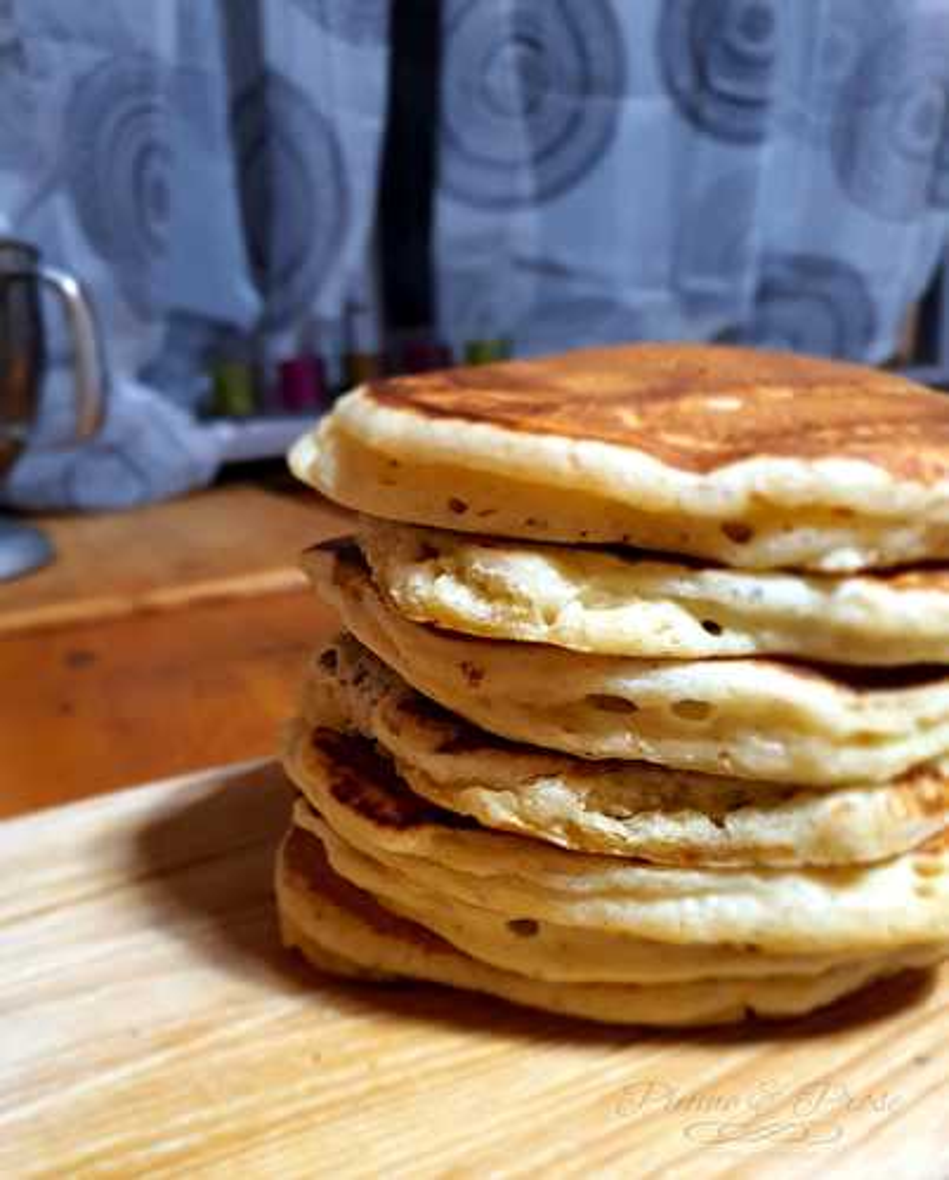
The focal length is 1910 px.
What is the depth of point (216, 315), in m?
1.092
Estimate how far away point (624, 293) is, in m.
1.201
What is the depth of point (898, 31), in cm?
121.9
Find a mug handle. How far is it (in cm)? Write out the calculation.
Pixel: (81, 348)
Opposite edges: (55, 267), (97, 428)
Size in the image = √((97 - 55)² + (428 - 267)²) = 166 px
Actual size ≈ 8.5 cm
Distance from the camera = focal length · actual size / size in the image = 1910 · 8.5 / 166 = 97.8 cm
